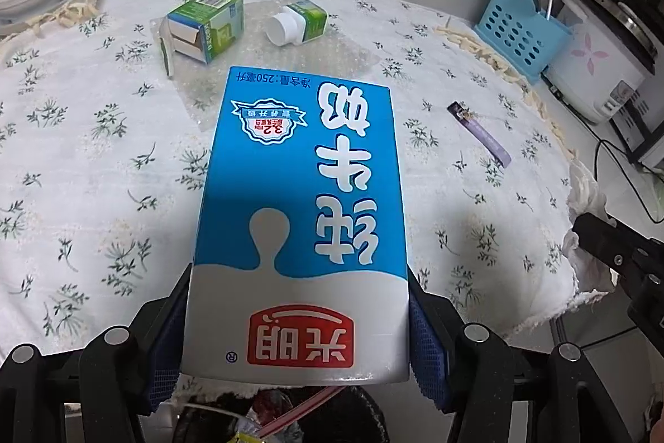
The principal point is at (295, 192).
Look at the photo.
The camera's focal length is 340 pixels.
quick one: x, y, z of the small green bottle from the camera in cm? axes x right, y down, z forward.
(0.4, -18.1, 35.4)
